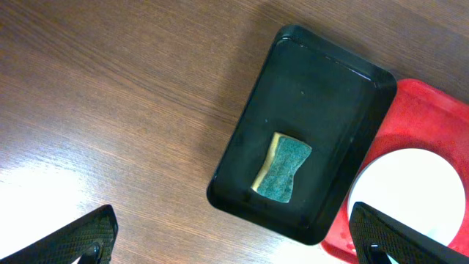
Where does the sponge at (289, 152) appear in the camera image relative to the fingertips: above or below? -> Above
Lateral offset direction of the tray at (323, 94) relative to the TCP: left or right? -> Right
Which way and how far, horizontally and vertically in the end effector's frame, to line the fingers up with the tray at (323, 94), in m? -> Right by 0.135 meters / down by 0.035 meters
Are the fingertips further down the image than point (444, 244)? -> No
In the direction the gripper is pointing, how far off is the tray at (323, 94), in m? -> 0.280 meters
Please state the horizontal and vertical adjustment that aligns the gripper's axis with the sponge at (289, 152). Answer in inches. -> Right by 3.0 inches / down by 4.0 inches
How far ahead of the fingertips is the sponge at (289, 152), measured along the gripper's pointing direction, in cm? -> 21.9 centimeters
